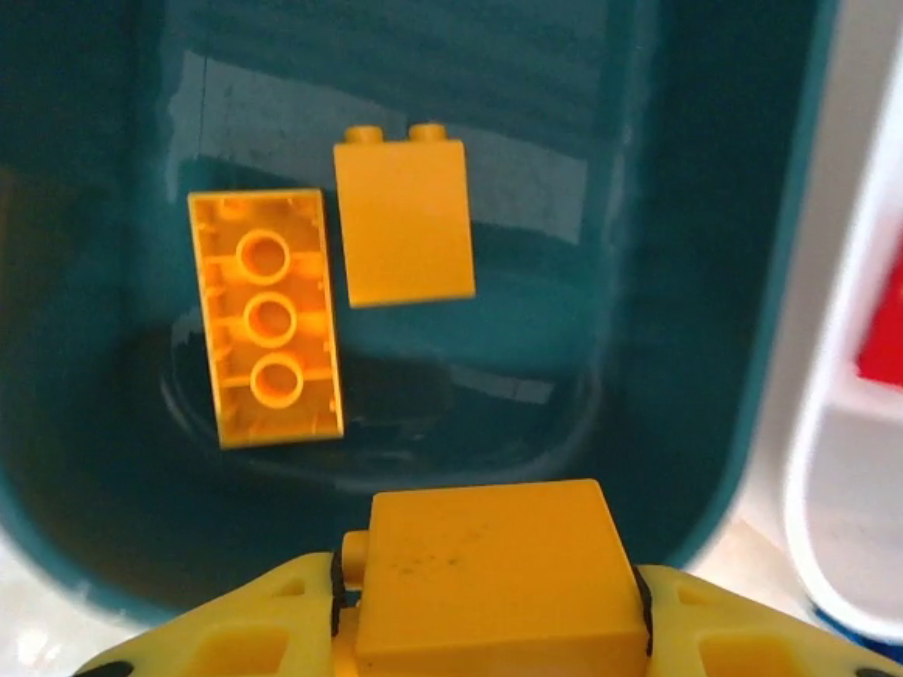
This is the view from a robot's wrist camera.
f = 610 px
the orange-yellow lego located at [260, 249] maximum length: 6.4 cm
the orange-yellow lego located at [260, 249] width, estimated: 3.1 cm
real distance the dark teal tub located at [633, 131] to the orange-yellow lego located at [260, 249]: 11.8 cm
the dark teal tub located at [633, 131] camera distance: 19.0 cm
